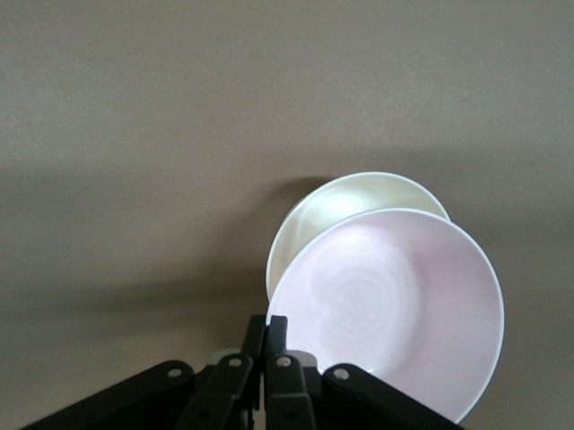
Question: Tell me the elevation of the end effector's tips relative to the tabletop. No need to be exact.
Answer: 0.07 m

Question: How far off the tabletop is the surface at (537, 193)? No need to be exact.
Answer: 0.00 m

